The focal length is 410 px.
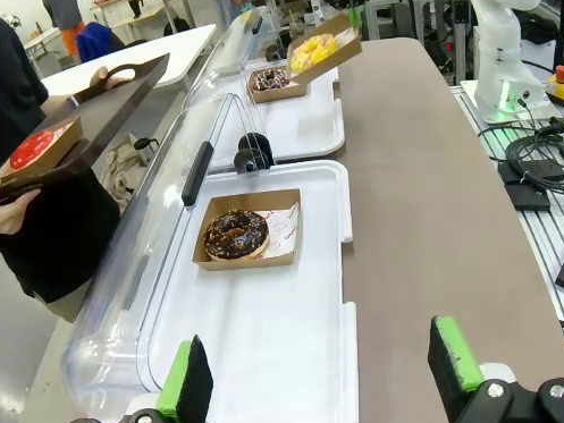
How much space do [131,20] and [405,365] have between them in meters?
4.209

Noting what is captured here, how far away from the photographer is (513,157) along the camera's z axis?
2.625 feet

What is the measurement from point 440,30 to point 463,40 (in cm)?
36.5

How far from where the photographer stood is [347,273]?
0.521 m

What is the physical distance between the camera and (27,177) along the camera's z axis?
467 mm

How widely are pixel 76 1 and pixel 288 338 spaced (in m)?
4.578

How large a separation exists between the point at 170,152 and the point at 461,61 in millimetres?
2292

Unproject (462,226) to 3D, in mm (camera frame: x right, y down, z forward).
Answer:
(251, 20, 536)

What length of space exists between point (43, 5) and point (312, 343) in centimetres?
477.9

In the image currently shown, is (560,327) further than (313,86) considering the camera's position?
No

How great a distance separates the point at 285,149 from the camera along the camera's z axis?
739mm

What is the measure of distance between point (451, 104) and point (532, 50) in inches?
64.55

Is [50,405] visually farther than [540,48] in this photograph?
No

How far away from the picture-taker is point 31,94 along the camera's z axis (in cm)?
65.2

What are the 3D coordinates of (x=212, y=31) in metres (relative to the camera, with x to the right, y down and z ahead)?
(-0.267, -0.700, 1.479)

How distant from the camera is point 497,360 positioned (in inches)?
15.30

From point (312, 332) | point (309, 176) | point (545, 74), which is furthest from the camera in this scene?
point (545, 74)

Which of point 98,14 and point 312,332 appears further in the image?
point 98,14

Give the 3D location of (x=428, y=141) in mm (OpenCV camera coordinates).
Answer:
(258, -124, 688)

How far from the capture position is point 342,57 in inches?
25.34

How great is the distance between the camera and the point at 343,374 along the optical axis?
397 millimetres

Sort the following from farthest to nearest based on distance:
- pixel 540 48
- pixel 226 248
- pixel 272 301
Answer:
pixel 540 48, pixel 226 248, pixel 272 301

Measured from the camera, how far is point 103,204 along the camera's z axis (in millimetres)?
810
